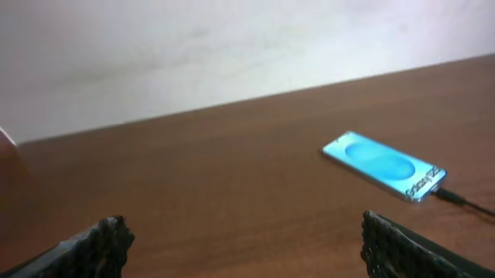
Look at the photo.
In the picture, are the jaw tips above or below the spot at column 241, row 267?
Above.
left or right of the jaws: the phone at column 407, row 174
Right.
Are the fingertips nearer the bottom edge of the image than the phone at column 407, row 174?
Yes.
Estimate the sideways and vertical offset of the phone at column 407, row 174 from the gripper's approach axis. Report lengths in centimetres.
Right by 20.0 centimeters and down by 10.5 centimeters.
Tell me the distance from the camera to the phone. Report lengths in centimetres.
31.1 centimeters.
